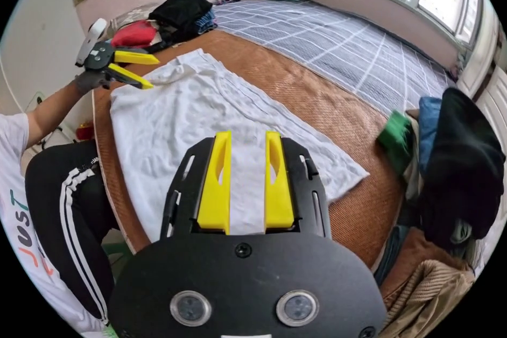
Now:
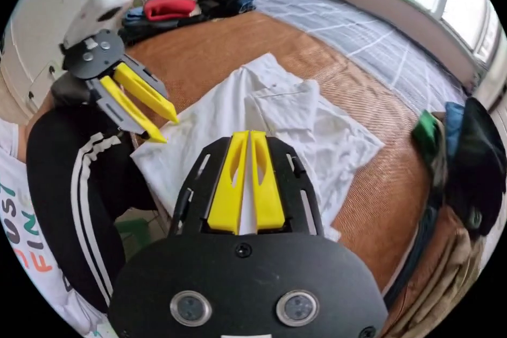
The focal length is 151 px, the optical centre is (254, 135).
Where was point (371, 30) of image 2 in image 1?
[341, 30]
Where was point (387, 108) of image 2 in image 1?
[347, 117]
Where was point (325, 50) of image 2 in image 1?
[279, 63]
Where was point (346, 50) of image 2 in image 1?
[305, 57]
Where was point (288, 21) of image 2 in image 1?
[246, 36]
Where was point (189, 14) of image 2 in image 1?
[150, 44]
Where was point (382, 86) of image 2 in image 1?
[344, 92]
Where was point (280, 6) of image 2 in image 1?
[244, 19]
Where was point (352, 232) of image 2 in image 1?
hidden
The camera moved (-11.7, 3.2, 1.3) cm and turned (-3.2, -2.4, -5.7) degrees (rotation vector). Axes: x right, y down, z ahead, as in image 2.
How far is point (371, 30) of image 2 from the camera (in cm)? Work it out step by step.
Match in image 1: (341, 30)
Lens distortion: too large to triangulate
Estimated depth ~ 71.4 cm
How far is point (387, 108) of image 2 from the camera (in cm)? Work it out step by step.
Match in image 1: (347, 117)
Lens distortion: too large to triangulate
Estimated depth ~ 33.2 cm
